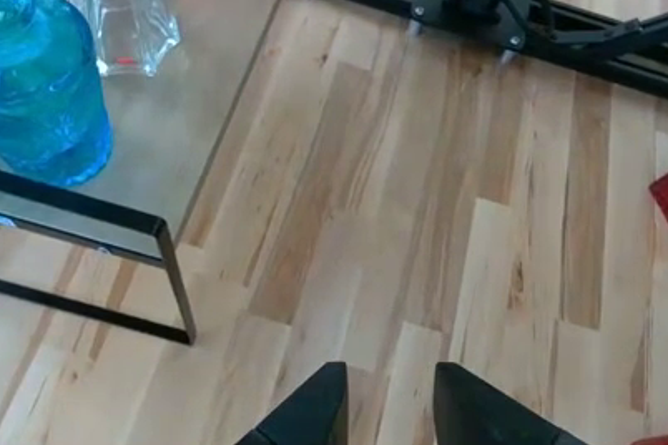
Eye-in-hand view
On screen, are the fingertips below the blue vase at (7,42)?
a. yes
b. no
a.
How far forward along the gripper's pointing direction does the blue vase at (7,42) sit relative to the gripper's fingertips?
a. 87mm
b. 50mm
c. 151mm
c.
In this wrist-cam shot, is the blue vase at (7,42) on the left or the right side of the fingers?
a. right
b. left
b.
